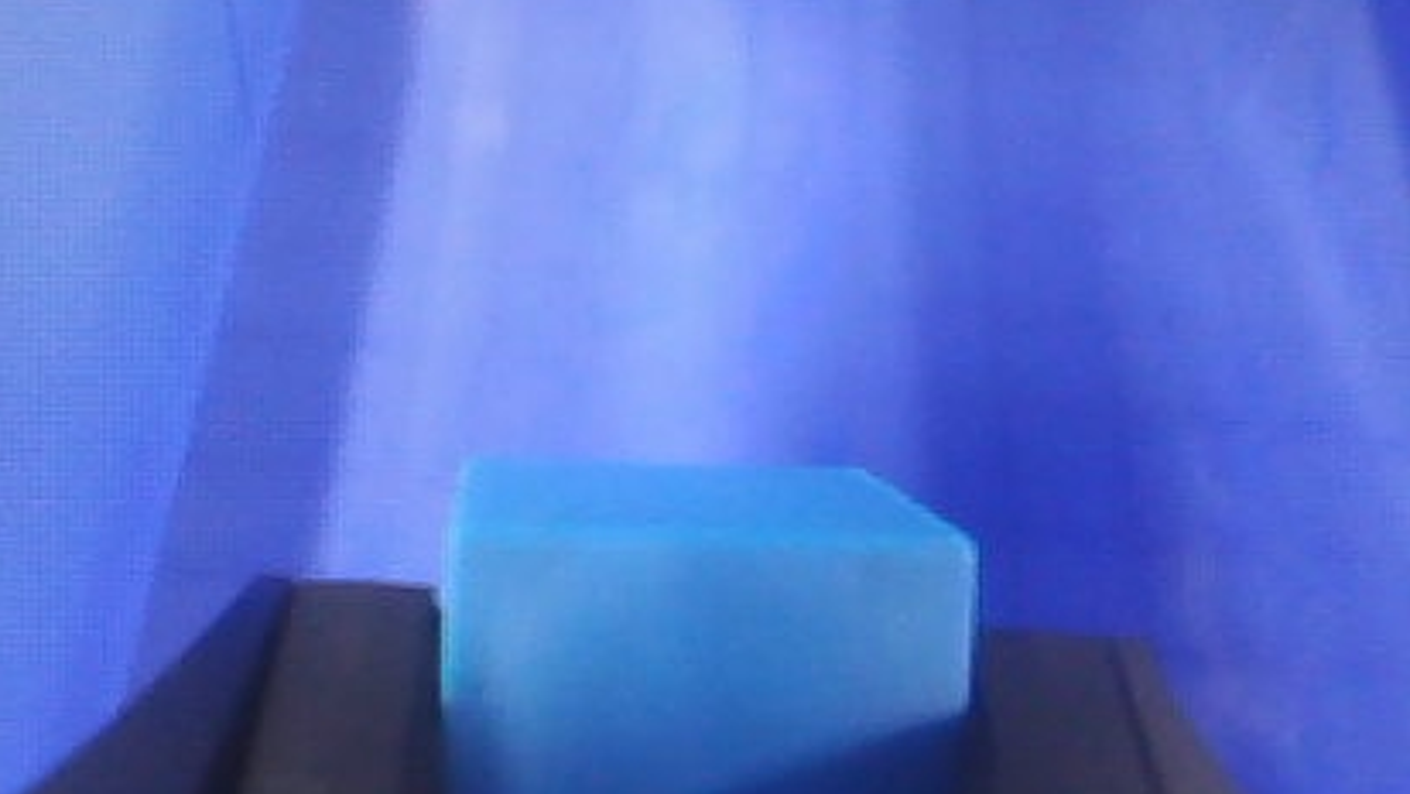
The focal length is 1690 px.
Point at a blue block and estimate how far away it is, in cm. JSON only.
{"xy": [706, 665], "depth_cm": 10.2}
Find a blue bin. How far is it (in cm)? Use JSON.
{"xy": [1168, 94], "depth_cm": 46.3}
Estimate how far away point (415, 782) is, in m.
0.10
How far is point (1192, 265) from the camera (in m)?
0.43
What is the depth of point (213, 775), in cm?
8.9
